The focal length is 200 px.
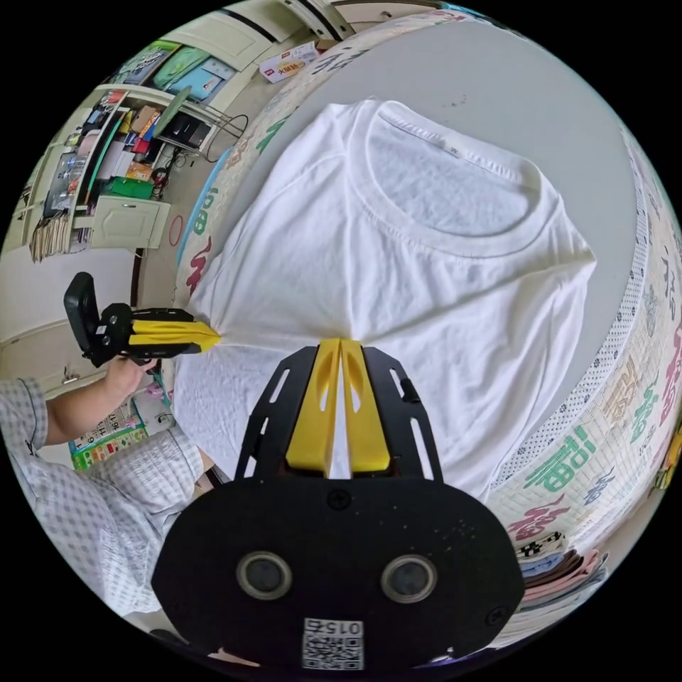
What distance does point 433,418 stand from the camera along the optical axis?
0.252m

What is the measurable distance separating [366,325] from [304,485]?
217 mm

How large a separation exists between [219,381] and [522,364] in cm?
50.2

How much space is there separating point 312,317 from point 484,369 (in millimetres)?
234

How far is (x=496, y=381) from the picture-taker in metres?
0.212

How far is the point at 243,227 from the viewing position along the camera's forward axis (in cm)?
27.9

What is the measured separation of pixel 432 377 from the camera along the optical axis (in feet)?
0.794

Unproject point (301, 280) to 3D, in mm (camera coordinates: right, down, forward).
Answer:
(-58, -92, 266)

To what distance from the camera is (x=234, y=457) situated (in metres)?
0.419

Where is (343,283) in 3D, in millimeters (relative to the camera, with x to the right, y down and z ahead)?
(0, -81, 247)

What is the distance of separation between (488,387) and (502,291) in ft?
0.399

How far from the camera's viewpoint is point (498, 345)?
204mm

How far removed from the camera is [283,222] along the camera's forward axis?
258 mm

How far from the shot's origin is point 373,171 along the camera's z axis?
0.681 feet

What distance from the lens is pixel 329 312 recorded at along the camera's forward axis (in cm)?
25.8

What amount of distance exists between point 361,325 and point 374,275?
0.065 meters

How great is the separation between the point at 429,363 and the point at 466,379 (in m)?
0.055

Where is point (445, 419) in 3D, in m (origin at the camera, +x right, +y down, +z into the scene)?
(0.141, 0.099, 0.247)
